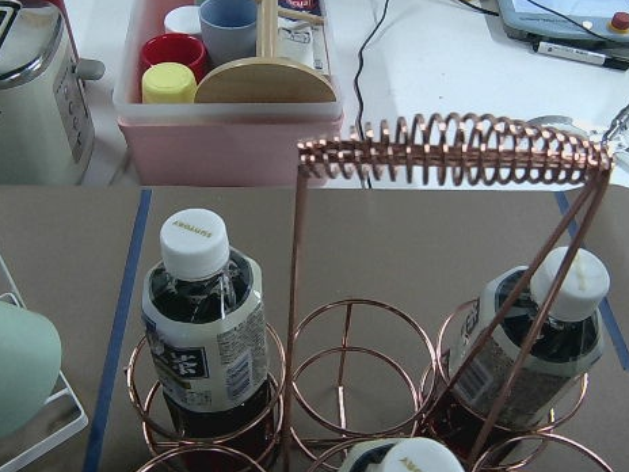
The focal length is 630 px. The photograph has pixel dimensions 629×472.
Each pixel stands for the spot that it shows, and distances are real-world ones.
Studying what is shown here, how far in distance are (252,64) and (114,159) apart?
0.772 feet

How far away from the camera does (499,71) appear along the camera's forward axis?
92.3 cm

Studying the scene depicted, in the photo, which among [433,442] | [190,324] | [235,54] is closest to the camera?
[433,442]

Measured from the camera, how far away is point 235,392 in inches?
13.32

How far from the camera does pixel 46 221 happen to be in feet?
1.852

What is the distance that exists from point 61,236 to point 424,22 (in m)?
0.685

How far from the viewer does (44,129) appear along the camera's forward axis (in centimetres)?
62.2

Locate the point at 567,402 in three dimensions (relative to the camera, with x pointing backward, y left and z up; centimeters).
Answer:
(-47.7, -19.0, -12.5)

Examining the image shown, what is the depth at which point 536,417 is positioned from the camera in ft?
1.105

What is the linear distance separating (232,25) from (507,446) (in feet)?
1.960

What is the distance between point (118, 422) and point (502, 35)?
821 millimetres

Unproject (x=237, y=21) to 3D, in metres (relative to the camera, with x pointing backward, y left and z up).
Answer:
(-0.773, 0.095, 0.266)

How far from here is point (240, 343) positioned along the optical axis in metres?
0.313

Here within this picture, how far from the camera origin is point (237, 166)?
70.9cm

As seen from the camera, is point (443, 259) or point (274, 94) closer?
point (443, 259)

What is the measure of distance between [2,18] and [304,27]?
33.8 cm

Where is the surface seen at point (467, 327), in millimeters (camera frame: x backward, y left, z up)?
(-342, -83, -50)

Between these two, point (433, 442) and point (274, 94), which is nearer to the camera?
point (433, 442)

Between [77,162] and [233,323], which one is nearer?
[233,323]

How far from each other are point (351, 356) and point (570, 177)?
333mm

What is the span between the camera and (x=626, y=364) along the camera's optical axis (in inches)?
19.67

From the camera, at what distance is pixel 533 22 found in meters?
0.955

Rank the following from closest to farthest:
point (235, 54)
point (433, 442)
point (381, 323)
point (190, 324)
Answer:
point (433, 442)
point (190, 324)
point (381, 323)
point (235, 54)
